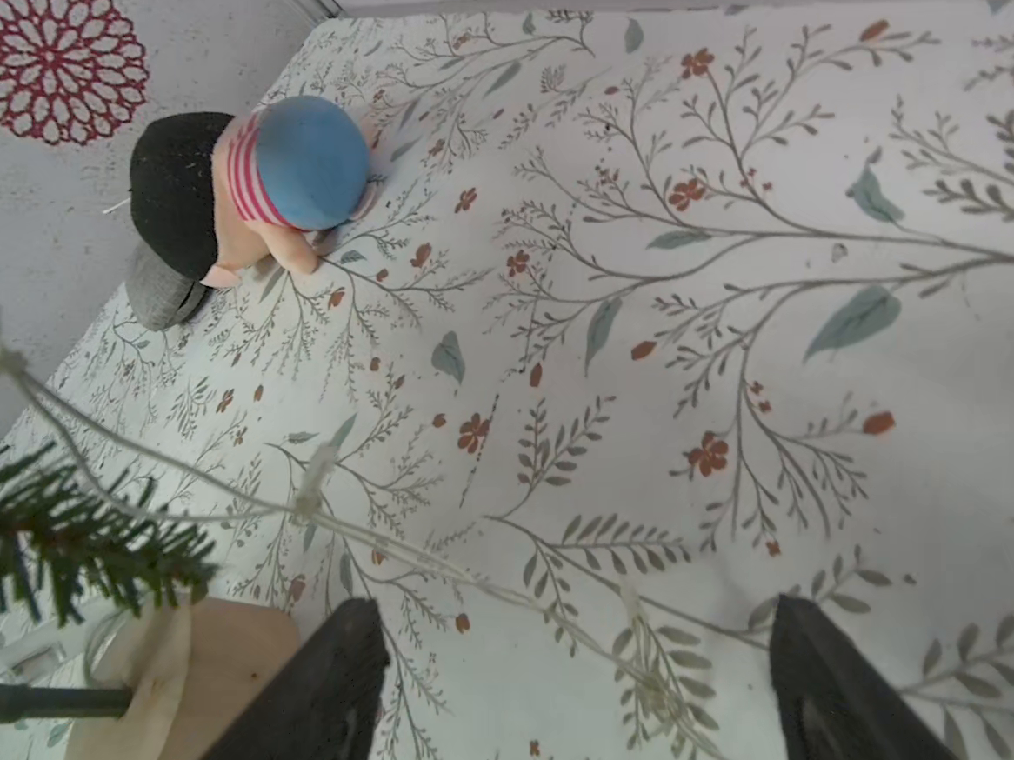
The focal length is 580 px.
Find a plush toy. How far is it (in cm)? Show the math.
Position in the image: (245, 181)
Edge pixels: (131, 212), (369, 175)
Size in pixels = sqrt((369 - 131)**2 + (212 - 175)**2) = 241 px
Real size ~ 16.3 cm
Depth = focal length * real size / size in pixels = 580 * 16.3 / 241 = 39.2 cm
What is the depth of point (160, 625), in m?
0.23
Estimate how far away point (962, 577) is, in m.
0.14
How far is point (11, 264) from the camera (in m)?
0.66
